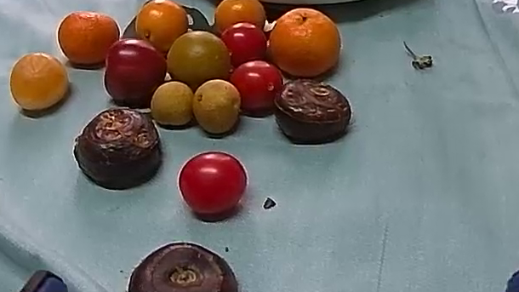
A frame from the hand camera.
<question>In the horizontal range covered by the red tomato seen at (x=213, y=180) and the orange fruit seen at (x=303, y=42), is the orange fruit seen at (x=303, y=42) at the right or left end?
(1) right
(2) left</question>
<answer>1</answer>
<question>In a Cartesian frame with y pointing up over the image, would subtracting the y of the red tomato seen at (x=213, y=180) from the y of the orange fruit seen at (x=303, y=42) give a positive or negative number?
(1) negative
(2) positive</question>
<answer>2</answer>
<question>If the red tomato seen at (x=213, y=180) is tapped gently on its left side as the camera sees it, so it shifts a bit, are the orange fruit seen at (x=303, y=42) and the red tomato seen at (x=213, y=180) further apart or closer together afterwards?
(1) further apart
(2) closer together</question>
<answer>2</answer>
